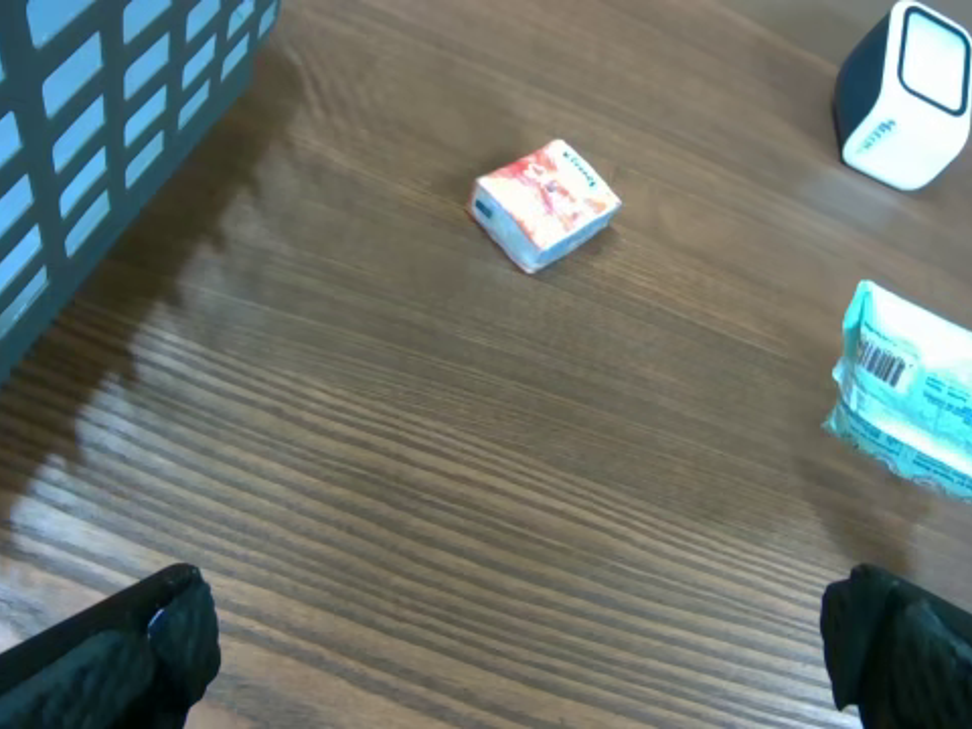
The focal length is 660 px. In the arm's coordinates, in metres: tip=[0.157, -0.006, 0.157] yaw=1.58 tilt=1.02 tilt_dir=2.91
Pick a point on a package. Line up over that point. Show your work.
Package: pixel (966, 414)
Spot straight below the gripper: (352, 683)
Offset right in the image ≈ 0.202 m
Offset up in the image ≈ 0.091 m
Image right, in the arm's axes = (cos(yaw), sin(yaw)) = (cos(1.58), sin(1.58)) = (-0.009, 1.000)
Image up, in the arm's axes = (-sin(yaw), cos(yaw)) = (-1.000, -0.009)
Move = offset right × image right + offset up × image up = 0.202 × (-0.009, 1.000) + 0.091 × (-1.000, -0.009) = (-0.093, 0.201) m
New position = tip + move = (0.157, -0.006) + (-0.093, 0.201) = (0.064, 0.195) m
Distance to move = √((-0.093)² + 0.201²) = 0.221 m
Lined up before moving (within 0.02 m)? 0.221 ≥ 0.02, so no
